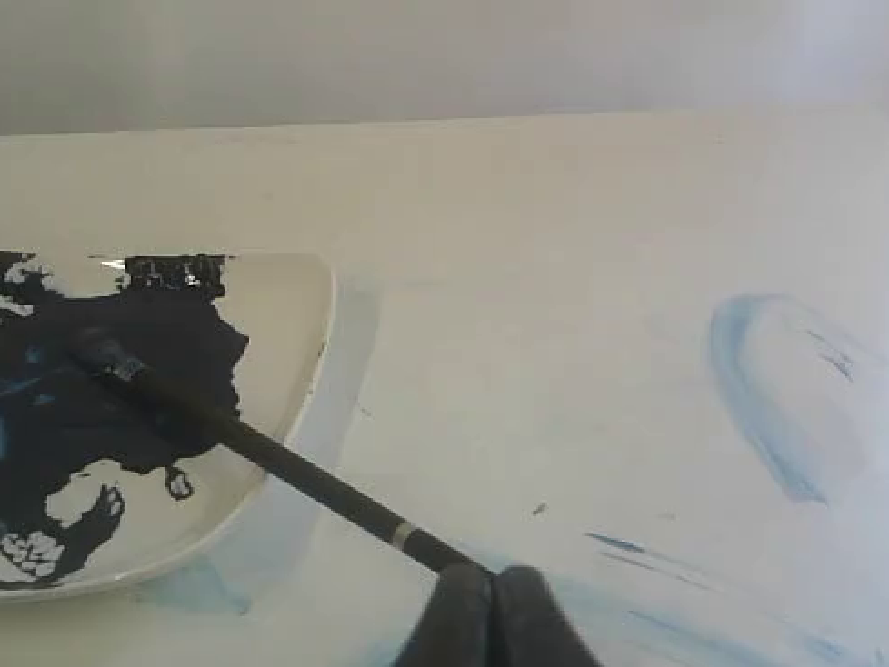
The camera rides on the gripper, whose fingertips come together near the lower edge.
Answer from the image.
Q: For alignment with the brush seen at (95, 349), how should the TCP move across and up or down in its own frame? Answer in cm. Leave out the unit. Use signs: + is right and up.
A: [-18.6, -6.1]
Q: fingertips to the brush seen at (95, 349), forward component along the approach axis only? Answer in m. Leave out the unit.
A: 0.330
